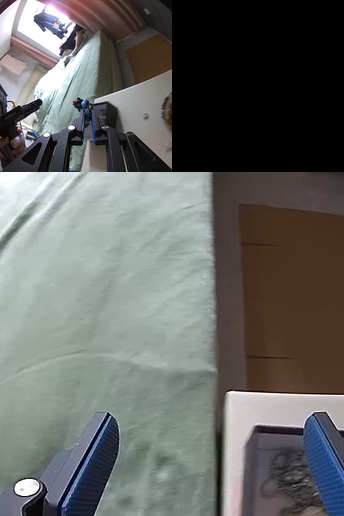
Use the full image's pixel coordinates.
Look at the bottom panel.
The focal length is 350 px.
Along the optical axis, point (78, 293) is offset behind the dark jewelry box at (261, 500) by 14.8 cm.
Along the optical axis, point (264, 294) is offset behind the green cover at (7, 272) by 53.1 cm.
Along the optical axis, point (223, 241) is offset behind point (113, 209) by 59.3 cm.
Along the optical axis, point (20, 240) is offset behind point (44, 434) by 17.2 cm.
